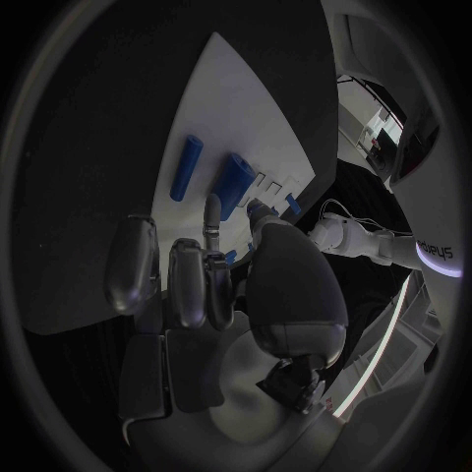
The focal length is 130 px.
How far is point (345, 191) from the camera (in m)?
1.01
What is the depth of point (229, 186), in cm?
13.5
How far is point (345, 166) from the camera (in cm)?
105.5
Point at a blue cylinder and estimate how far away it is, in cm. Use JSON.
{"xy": [192, 147], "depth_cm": 8.7}
